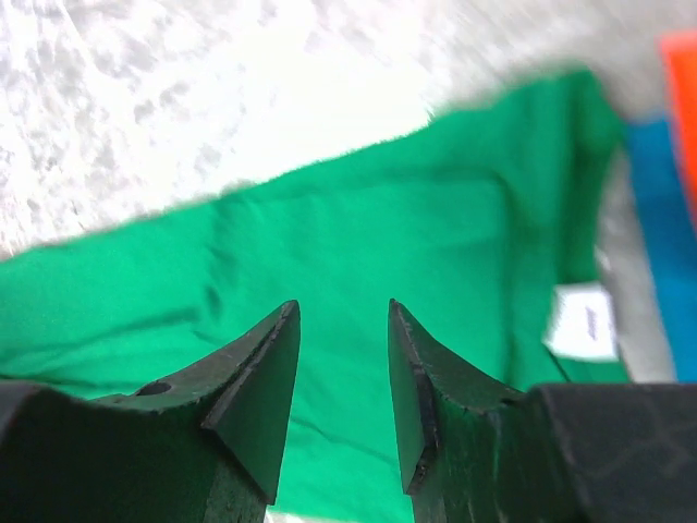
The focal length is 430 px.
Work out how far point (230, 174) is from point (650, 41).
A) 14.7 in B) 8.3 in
B
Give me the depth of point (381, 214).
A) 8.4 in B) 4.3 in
A
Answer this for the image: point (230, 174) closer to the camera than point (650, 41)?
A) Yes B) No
B
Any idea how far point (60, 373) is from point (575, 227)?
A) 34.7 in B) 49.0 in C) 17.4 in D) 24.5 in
C
